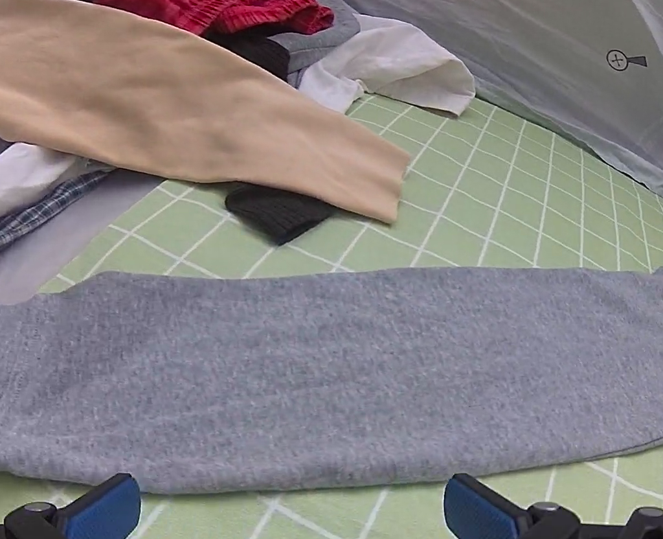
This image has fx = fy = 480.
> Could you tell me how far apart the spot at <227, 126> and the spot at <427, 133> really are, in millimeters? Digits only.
198
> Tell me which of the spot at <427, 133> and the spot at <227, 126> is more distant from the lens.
spot at <427, 133>
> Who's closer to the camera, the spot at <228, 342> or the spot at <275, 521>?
spot at <275, 521>
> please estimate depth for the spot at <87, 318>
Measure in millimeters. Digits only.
204
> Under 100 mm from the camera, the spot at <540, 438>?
no
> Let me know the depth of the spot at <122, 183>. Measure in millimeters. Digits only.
309
